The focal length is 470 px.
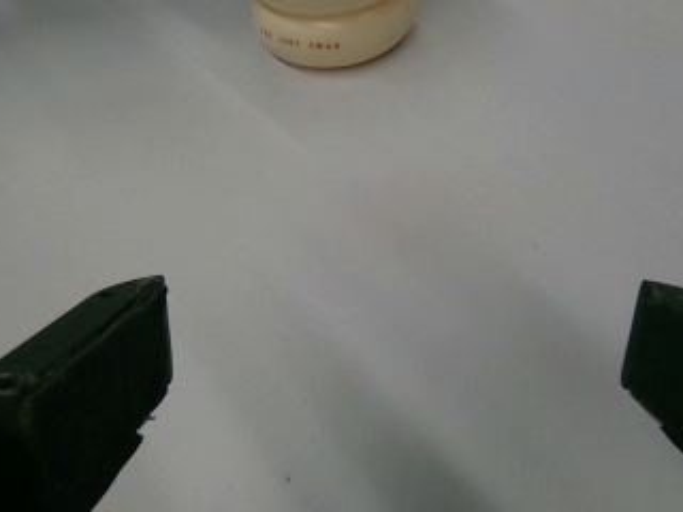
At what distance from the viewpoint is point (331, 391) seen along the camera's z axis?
6.70 inches

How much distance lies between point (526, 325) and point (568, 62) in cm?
17.2

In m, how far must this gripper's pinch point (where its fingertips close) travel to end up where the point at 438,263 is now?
0.09

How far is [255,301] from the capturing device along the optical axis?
19.6cm

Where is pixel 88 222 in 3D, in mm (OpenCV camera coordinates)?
(-127, -17, 234)

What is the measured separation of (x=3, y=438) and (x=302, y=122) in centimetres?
22.4

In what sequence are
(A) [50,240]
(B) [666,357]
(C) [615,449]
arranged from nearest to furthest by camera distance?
(B) [666,357], (C) [615,449], (A) [50,240]

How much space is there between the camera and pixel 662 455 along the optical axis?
0.474 ft

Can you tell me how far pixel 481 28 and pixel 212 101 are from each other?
0.569 ft

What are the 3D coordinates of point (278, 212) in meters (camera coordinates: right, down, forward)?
(-0.030, -0.021, 0.222)

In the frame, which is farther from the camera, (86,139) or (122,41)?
(122,41)

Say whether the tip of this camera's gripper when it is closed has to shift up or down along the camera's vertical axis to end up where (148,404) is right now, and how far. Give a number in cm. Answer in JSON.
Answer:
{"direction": "down", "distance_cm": 1.9}

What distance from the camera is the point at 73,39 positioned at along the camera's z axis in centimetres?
34.1

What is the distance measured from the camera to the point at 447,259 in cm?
19.6

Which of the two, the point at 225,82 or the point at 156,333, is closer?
the point at 156,333

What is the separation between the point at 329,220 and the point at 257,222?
3.5 cm

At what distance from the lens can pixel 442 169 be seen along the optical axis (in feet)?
0.74

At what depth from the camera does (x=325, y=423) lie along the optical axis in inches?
6.45

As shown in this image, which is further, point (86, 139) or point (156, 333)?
point (86, 139)

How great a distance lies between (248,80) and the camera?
0.29 meters

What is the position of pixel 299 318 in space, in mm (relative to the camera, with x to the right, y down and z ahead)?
(-17, 26, 189)

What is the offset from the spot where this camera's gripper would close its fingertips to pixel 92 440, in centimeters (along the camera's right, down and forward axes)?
(-4.6, 2.0, -4.6)

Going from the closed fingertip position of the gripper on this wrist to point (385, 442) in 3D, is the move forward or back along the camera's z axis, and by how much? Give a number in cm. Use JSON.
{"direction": "forward", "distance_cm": 4.5}

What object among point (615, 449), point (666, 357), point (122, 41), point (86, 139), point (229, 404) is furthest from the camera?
point (122, 41)

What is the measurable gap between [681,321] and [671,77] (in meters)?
0.23

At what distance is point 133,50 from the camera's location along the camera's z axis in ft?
1.06

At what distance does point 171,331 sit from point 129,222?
2.77 inches
